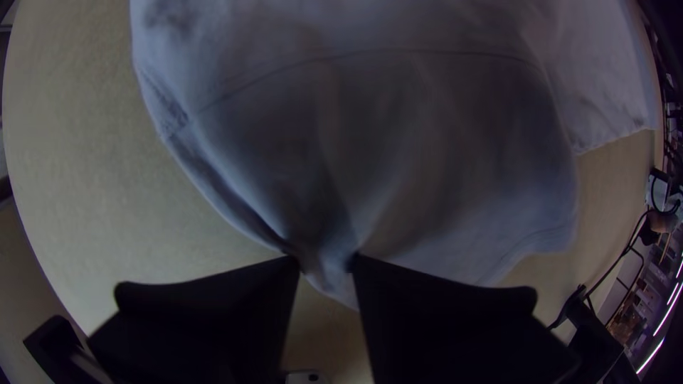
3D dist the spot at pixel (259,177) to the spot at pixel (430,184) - 7.6 centimeters.
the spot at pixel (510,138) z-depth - 10.2 centimeters.
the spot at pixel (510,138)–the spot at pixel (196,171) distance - 15.7 centimeters.
